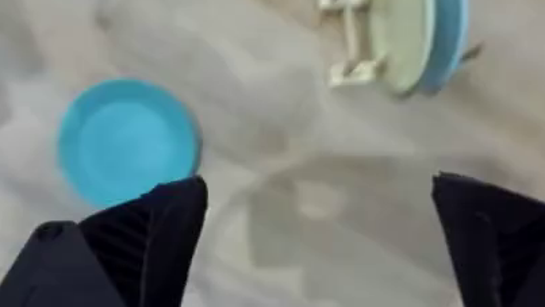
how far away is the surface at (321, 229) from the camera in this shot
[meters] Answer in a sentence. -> From where the picture was taken, the surface at (321, 229) is about 0.433 meters away.
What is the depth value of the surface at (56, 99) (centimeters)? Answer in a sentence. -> From where the picture was taken, the surface at (56, 99) is about 43.9 centimeters away.
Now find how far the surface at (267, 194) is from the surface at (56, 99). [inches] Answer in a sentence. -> The estimated distance from the surface at (267, 194) to the surface at (56, 99) is 7.7 inches.
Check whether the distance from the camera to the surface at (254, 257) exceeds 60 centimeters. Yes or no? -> No
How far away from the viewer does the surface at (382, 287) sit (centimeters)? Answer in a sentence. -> The surface at (382, 287) appears at a camera distance of 43.1 centimeters.
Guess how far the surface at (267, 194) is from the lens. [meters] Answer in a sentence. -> The z-distance from the camera to the surface at (267, 194) is 0.435 meters.
